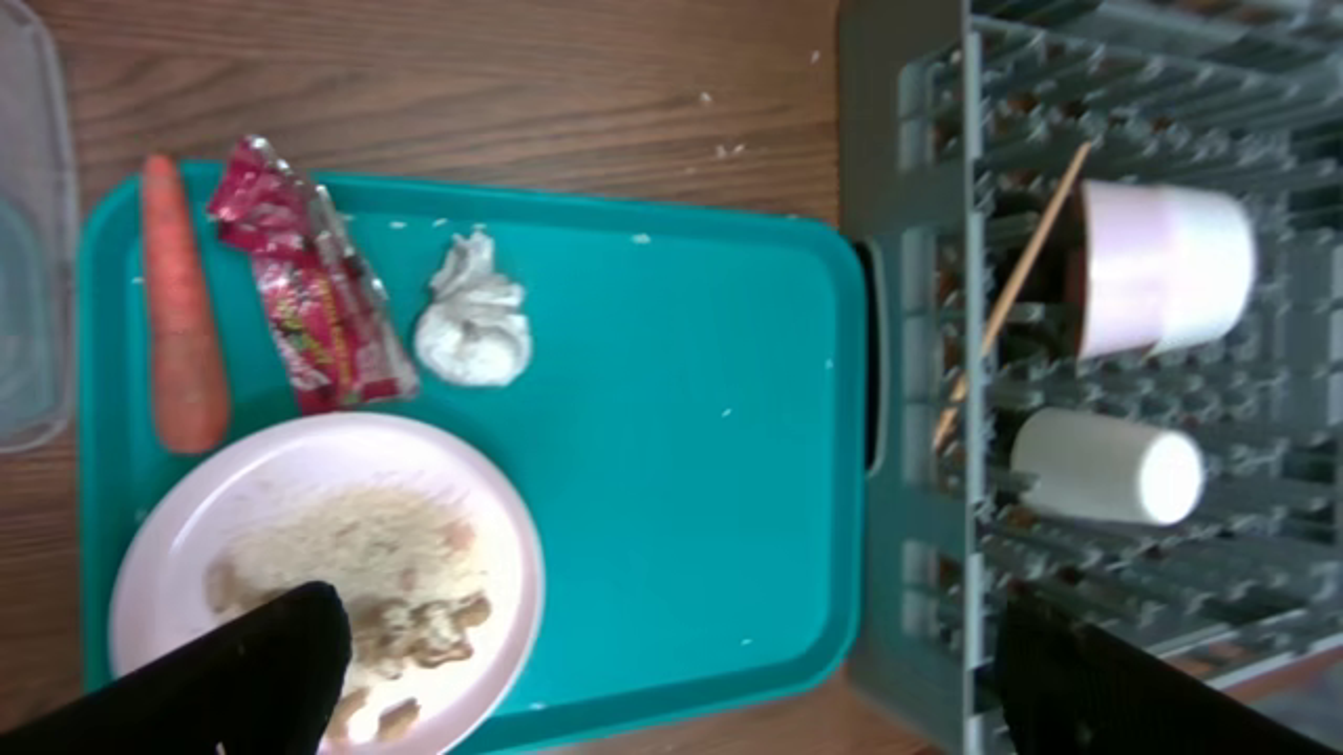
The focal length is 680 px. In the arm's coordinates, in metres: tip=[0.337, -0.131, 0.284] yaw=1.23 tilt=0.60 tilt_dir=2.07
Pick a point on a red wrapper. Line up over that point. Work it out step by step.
Red wrapper: pixel (273, 210)
Where the gripper would land: (447, 431)
Gap right in the image ≈ -0.073 m
Gap up in the image ≈ 0.098 m
Image right, in the arm's axes = (cos(yaw), sin(yaw)) = (cos(1.23), sin(1.23)) = (0.334, 0.942)
Image up, in the arm's axes = (-sin(yaw), cos(yaw)) = (-0.942, 0.334)
Move = gap right · image right + gap up · image up = -0.073 · (0.334, 0.942) + 0.098 · (-0.942, 0.334) = (-0.117, -0.036) m
Target = tip + move = (0.337, -0.131) + (-0.117, -0.036) = (0.220, -0.167) m
Length of the move = √((-0.117)² + (-0.036)²) = 0.122 m
Lined up to begin with (within 0.02 m)? 0.122 ≥ 0.02, so no
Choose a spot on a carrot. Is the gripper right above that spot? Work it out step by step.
Carrot: pixel (189, 384)
Where the gripper would land: (447, 431)
Gap right in the image ≈ -0.107 m
Gap up in the image ≈ 0.025 m
Image right, in the arm's axes = (cos(yaw), sin(yaw)) = (cos(1.23), sin(1.23)) = (0.334, 0.942)
Image up, in the arm's axes = (-sin(yaw), cos(yaw)) = (-0.942, 0.334)
Move = gap right · image right + gap up · image up = -0.107 · (0.334, 0.942) + 0.025 · (-0.942, 0.334) = (-0.059, -0.092) m
Target = tip + move = (0.337, -0.131) + (-0.059, -0.092) = (0.278, -0.223) m
Length of the move = √((-0.059)² + (-0.092)²) = 0.109 m
Lined up (within 0.02 m)? 0.109 ≥ 0.02, so no
